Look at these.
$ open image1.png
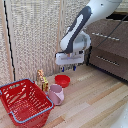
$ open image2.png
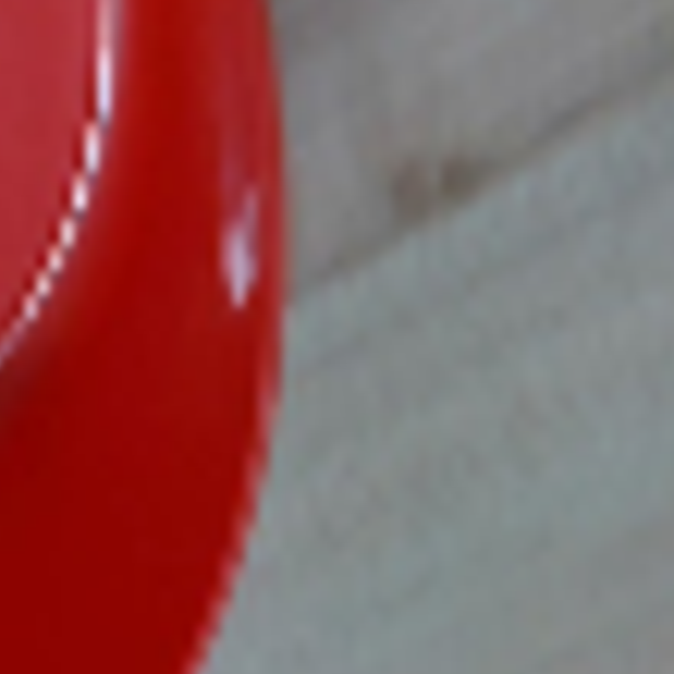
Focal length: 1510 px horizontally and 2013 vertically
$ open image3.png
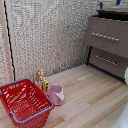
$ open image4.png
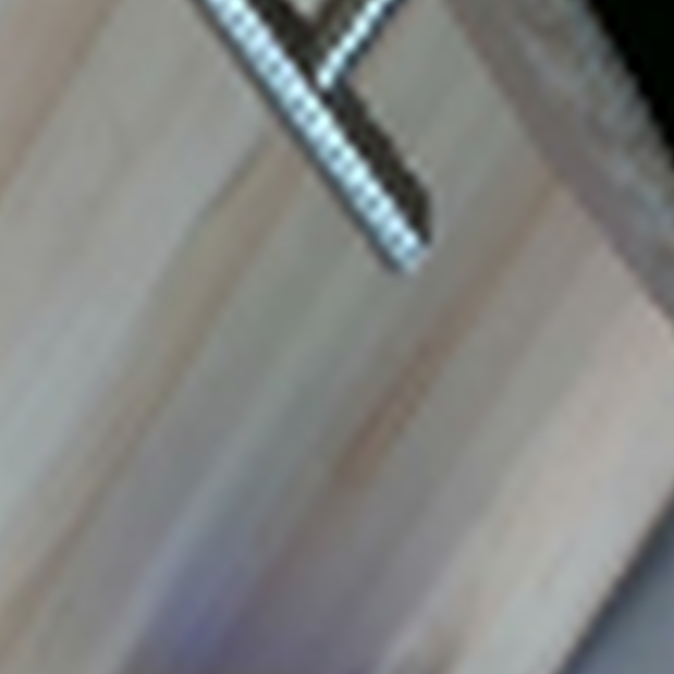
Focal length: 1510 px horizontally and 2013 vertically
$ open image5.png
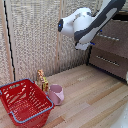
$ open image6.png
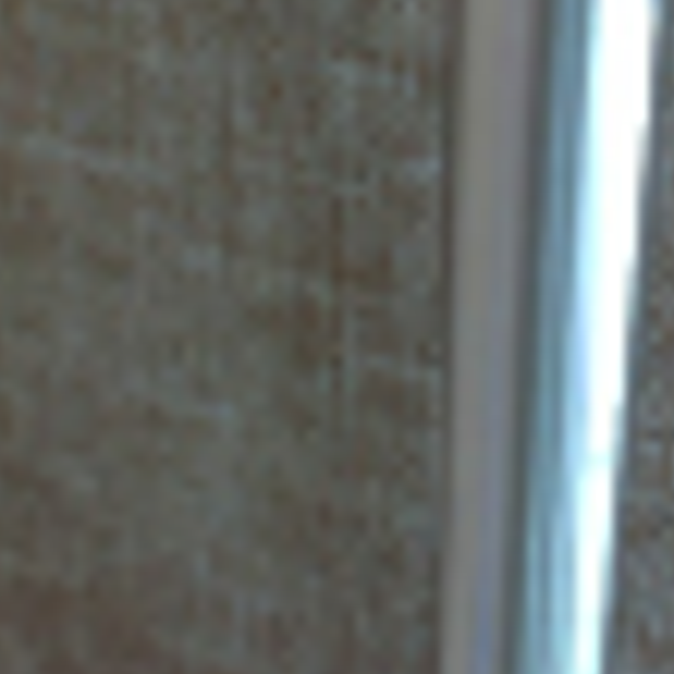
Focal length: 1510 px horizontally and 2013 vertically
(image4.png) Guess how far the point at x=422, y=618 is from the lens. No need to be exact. about 71 centimetres
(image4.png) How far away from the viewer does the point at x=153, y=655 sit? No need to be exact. about 67 centimetres
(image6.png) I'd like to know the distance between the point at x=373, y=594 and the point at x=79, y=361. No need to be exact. about 4 centimetres
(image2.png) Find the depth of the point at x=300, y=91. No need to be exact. about 16 centimetres
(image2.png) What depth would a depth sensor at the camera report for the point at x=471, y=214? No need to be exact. about 17 centimetres
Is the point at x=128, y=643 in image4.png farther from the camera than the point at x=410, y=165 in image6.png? yes
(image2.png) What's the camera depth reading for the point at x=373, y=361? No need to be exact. about 17 centimetres
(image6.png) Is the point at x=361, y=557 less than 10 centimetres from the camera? no
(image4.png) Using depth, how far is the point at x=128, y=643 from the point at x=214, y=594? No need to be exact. about 4 centimetres
